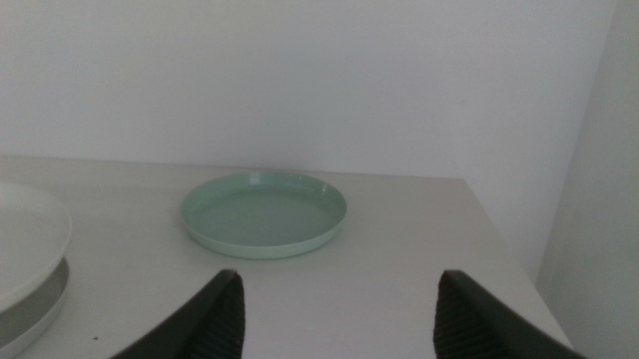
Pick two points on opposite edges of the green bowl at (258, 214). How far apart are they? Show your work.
True span ≈ 18.1 cm
Edge pixels: (181, 215), (344, 215)
Apparent span = 344 - 181 = 163 px
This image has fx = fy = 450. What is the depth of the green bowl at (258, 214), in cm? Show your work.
Distance = focal length × true span / apparent span = 450 × 18.1 / 163 = 50.0 cm
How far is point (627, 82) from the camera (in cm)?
51.6
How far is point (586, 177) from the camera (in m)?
0.588
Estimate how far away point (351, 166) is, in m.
0.649
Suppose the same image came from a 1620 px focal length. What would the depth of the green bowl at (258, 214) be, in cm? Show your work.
Distance = focal length × true span / apparent span = 1620 × 18.1 / 163 = 179.9 cm
